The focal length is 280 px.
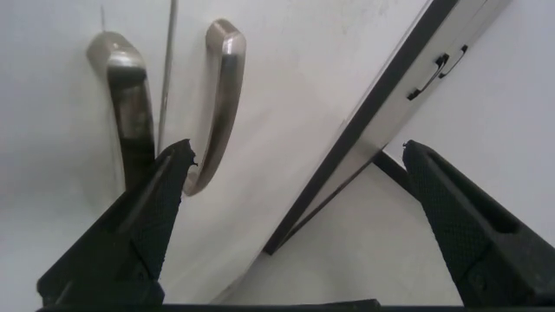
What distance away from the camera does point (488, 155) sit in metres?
0.904

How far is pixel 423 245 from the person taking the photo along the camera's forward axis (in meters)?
1.021

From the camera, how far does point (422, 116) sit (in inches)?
38.15

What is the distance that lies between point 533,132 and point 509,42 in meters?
0.273

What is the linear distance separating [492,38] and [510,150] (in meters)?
0.343

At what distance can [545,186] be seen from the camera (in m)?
0.861

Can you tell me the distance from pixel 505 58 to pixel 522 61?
0.040 meters

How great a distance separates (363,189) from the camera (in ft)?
3.514

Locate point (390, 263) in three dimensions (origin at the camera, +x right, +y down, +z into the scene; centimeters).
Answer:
(37.3, 34.1, 91.8)

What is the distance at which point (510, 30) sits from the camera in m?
0.755

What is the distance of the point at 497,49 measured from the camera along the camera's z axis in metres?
0.786

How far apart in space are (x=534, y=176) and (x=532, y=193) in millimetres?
60

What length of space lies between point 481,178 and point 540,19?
48.2cm

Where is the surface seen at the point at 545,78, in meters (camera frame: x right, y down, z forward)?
(0.728, -0.217, 0.758)

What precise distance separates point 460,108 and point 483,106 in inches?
2.32

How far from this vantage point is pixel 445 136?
95.4 cm

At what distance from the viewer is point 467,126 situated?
2.967ft

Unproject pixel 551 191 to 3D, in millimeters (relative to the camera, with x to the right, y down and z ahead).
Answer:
(841, 100, 854)
